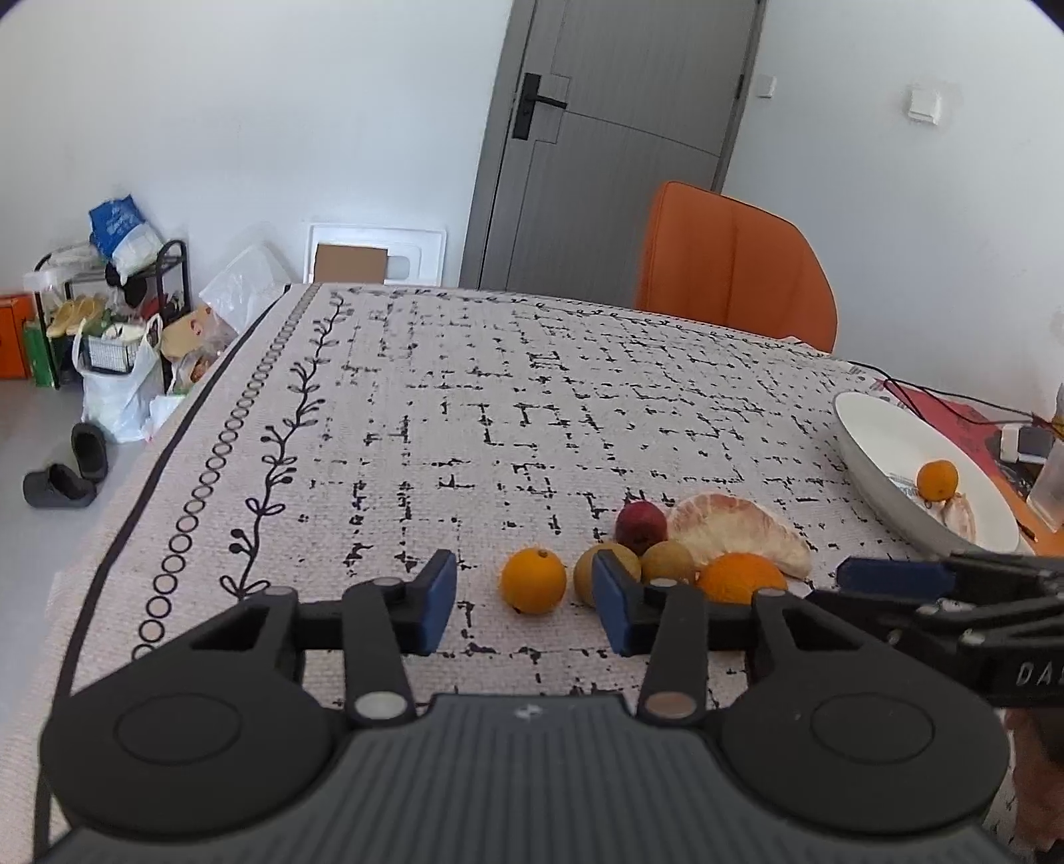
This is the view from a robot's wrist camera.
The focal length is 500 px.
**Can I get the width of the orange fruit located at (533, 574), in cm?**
2.4 centimeters

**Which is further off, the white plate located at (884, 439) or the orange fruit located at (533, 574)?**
the white plate

